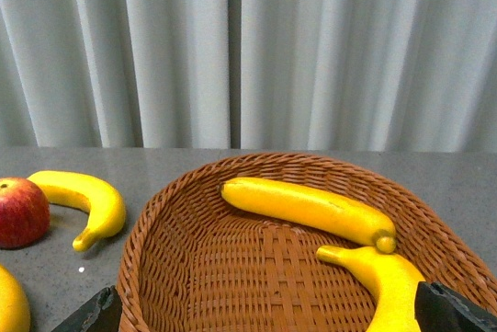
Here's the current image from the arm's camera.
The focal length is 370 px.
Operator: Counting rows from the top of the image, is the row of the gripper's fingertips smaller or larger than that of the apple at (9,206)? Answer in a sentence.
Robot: The row number is larger for the gripper's fingertips.
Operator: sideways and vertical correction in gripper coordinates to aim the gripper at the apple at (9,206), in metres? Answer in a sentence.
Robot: The in-plane displacement from the gripper axis to the apple at (9,206) amounts to 0.226 metres left and 0.108 metres down.
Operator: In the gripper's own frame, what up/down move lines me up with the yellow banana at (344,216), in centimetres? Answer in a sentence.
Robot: For the arm to point straight at the yellow banana at (344,216), its up/down shift in the gripper's frame is 10.8 centimetres down.
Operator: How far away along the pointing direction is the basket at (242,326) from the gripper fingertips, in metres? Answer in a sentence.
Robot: The along-axis distance from the fingertips to the basket at (242,326) works out to 0.120 metres.
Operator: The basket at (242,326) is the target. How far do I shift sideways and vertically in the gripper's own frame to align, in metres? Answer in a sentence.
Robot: The in-plane displacement from the gripper axis to the basket at (242,326) amounts to 0.003 metres right and 0.144 metres down.
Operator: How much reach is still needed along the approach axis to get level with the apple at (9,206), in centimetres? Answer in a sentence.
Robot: Counting only the direction the gripper points, the apple at (9,206) is ahead of the jaw tips by 24.0 centimetres.
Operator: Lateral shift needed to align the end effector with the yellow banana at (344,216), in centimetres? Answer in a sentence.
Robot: I need to move sideways to line up with the yellow banana at (344,216), and the move is 10.2 centimetres right.
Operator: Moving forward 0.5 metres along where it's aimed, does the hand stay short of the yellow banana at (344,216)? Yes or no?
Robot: no
